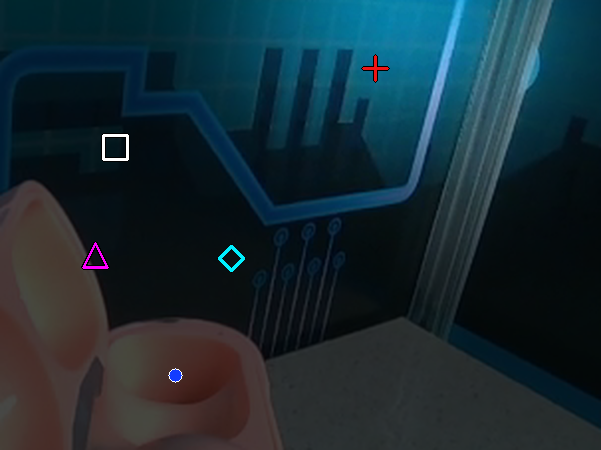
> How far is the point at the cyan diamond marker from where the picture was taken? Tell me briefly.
Estimated at 0.675 metres.
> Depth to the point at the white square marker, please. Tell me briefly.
Looks like 0.542 metres.
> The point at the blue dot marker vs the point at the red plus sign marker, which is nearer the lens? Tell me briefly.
That would be the point at the blue dot marker.
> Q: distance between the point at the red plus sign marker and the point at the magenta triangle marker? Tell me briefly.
Around 0.316 metres, point to point.
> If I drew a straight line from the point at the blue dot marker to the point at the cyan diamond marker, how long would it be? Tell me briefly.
Around 0.581 metres, point to point.
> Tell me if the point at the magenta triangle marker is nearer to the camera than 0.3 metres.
no
